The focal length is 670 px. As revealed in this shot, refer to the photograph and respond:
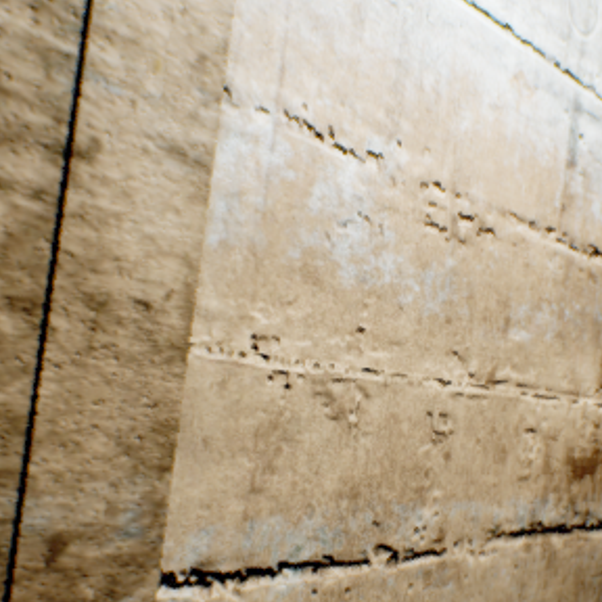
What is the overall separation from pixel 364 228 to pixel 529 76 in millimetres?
542

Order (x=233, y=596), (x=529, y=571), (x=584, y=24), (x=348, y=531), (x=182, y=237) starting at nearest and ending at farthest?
(x=182, y=237) → (x=233, y=596) → (x=348, y=531) → (x=529, y=571) → (x=584, y=24)

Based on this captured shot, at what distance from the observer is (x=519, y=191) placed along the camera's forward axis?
1309 millimetres

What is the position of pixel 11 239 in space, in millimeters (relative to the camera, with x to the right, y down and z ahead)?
(-296, -58, 753)

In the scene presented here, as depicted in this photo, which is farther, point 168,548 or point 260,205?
point 260,205

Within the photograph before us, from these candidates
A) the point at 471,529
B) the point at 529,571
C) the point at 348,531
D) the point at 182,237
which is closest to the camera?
the point at 182,237

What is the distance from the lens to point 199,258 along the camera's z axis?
2.87 ft

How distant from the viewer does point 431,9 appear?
1.17 m

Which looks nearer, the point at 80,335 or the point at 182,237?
the point at 80,335

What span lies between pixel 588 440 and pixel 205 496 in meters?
0.97

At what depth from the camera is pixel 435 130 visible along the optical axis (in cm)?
117

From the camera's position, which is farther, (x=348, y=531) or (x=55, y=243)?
(x=348, y=531)

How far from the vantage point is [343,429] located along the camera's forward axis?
1047 mm

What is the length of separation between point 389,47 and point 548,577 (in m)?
1.12

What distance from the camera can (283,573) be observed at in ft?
3.21

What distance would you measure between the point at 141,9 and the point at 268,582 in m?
0.76

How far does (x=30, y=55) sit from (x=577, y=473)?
130 cm

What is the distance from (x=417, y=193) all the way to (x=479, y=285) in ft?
0.74

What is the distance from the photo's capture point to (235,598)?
93 centimetres

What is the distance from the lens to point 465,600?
121 centimetres

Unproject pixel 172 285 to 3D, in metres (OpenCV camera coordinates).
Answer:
(-0.15, -0.01, 0.85)

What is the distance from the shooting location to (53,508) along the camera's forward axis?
0.74m

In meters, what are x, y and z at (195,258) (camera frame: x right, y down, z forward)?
(-0.13, -0.05, 0.87)
